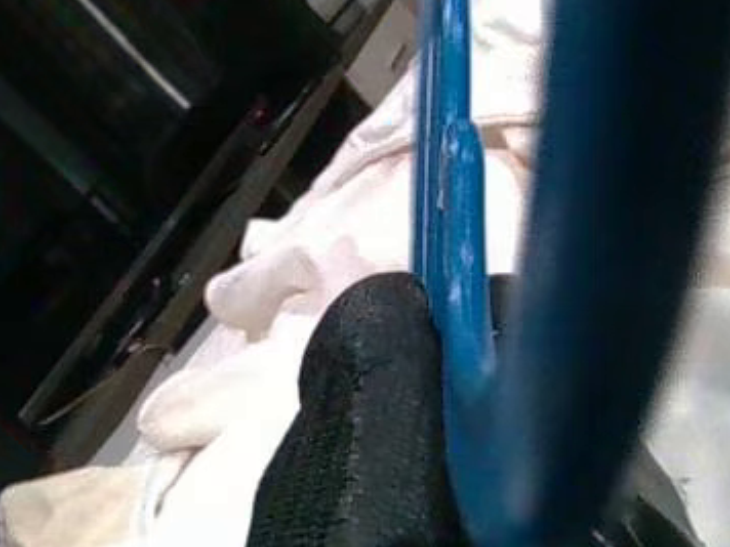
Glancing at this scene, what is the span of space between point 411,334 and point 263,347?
411 mm

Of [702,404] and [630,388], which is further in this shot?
[702,404]

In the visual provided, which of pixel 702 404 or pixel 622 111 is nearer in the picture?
pixel 622 111

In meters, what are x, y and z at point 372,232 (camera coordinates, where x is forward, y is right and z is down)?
(0.485, 0.004, -0.024)

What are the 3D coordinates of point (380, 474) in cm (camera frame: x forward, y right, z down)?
(6.4, 0.1, 1.5)

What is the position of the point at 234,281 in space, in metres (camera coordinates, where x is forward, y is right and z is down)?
(0.565, -0.088, 0.005)

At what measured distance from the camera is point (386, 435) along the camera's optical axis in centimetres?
6.6

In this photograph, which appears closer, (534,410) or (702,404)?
(534,410)

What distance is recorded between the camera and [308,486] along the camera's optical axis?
2.53 inches

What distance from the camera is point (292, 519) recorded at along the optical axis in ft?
0.207

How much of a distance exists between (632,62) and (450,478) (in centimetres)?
3.6

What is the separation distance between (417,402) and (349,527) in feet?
0.042

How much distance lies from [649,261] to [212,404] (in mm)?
418

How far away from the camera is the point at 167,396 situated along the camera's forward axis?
0.513 m

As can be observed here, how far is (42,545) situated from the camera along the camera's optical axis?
502 mm

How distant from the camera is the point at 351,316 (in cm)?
8.1

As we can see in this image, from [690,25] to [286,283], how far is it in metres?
0.485

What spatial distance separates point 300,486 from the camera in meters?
0.065

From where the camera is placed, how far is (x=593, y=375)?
58 millimetres

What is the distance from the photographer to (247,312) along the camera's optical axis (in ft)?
1.826
